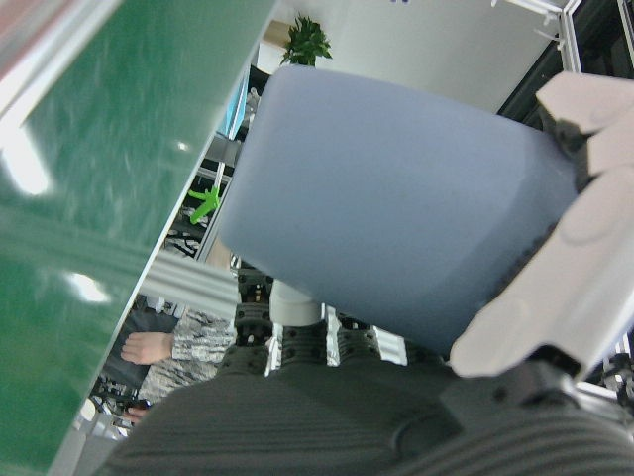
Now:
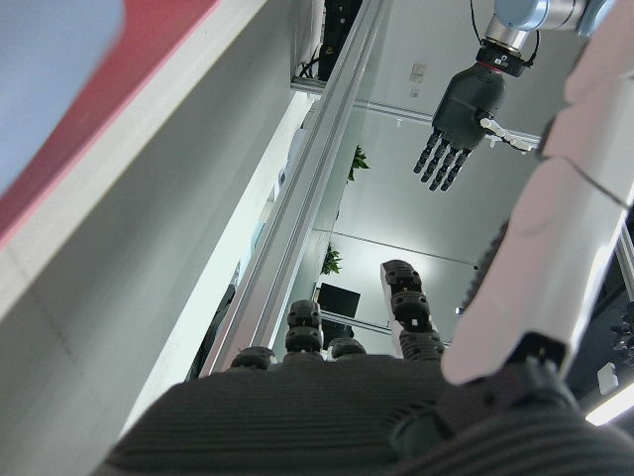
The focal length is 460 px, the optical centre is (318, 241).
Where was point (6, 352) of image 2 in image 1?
out of view
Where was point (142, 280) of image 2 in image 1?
out of view
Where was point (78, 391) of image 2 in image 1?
out of view
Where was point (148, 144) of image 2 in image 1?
out of view
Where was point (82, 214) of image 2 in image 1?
out of view
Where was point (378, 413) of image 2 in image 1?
on the gripper
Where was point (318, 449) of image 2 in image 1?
on the gripper
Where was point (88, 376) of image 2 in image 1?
out of view
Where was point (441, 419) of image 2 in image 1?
on the gripper
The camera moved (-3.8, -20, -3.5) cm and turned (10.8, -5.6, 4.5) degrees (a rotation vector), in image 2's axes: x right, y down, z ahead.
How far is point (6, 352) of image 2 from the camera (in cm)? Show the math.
Same point in image 1: out of view, so can't triangulate
Depth by eye ≈ 35.2 cm
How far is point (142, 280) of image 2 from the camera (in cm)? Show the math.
Same point in image 1: out of view, so can't triangulate
Depth by eye ≈ 55.3 cm
